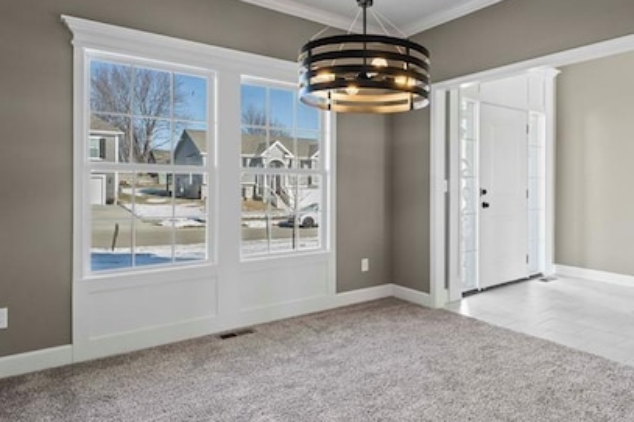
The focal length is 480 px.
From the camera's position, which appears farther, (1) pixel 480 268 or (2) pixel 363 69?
(1) pixel 480 268

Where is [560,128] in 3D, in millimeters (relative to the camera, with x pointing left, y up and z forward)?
(-3271, 1107, 5966)

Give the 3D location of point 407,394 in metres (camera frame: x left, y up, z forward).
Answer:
(-0.53, -1.06, 2.79)

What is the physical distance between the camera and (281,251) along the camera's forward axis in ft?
14.7

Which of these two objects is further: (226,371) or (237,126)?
(237,126)

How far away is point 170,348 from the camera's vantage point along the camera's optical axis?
379 centimetres

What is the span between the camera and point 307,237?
4.65 metres

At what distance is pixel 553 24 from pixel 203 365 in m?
3.54

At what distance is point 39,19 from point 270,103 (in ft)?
5.74

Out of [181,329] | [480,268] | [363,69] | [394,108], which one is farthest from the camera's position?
[480,268]

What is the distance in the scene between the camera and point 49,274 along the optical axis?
11.3 feet

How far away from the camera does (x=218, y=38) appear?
3987 mm

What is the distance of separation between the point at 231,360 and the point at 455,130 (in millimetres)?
2939

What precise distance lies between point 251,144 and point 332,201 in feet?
3.17

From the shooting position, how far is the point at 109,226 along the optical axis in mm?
3701

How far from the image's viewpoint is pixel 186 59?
382 cm

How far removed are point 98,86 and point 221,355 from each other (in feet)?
6.92

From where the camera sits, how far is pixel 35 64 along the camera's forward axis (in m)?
3.31

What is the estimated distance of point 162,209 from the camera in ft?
12.8

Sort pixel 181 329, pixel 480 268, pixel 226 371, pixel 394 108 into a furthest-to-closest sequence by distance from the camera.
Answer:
pixel 480 268, pixel 181 329, pixel 226 371, pixel 394 108

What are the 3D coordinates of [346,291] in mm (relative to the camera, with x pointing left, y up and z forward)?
(-317, -798, 4810)

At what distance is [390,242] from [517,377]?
234 cm

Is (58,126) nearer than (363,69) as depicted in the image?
No
